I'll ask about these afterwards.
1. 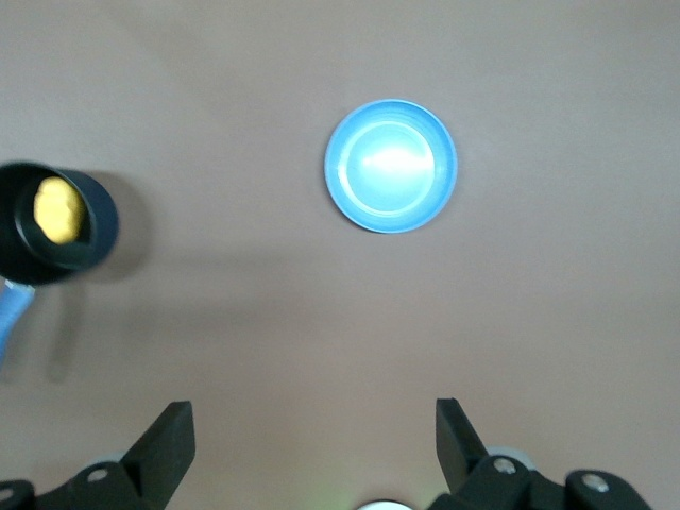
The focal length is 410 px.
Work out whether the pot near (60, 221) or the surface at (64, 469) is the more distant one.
the surface at (64, 469)
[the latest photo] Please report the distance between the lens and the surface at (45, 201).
57.3 centimetres
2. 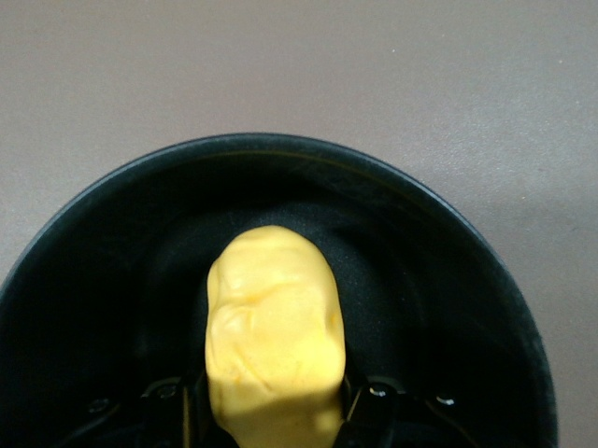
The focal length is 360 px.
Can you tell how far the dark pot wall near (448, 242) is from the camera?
11.0 centimetres
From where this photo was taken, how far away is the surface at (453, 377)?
15.8 centimetres
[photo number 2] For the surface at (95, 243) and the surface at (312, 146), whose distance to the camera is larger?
the surface at (95, 243)
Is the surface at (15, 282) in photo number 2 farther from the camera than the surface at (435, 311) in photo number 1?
nope
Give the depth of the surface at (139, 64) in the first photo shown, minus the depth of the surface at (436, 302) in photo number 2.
43.3 centimetres
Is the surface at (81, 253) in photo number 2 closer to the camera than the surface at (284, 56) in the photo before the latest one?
yep
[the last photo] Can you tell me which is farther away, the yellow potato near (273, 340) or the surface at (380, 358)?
the surface at (380, 358)
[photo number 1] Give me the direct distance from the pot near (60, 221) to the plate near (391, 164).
48.9 centimetres
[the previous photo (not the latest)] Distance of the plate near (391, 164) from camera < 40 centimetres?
nope
